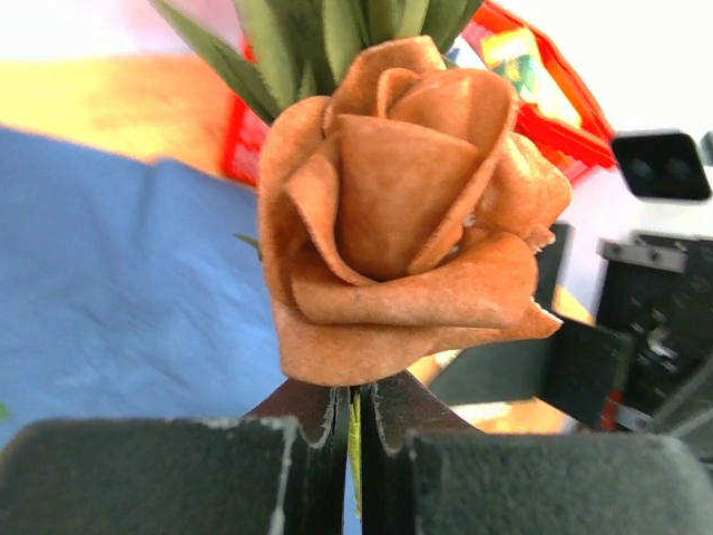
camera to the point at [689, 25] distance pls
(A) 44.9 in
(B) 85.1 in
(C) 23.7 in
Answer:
(C) 23.7 in
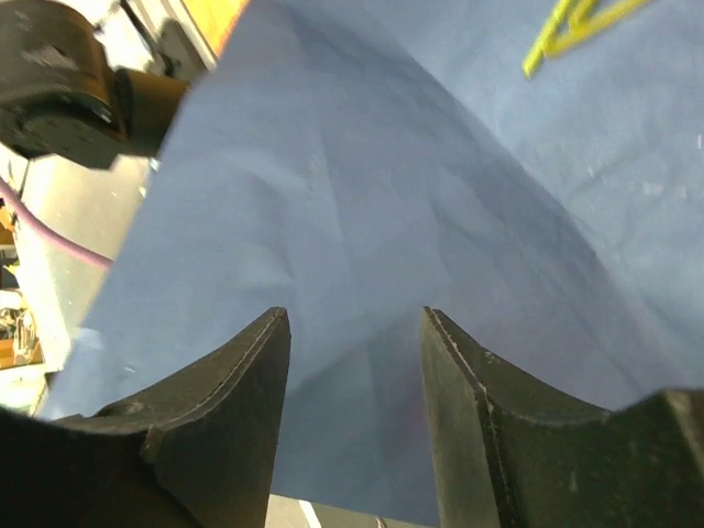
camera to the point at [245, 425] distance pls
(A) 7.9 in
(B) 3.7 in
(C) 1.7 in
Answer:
(B) 3.7 in
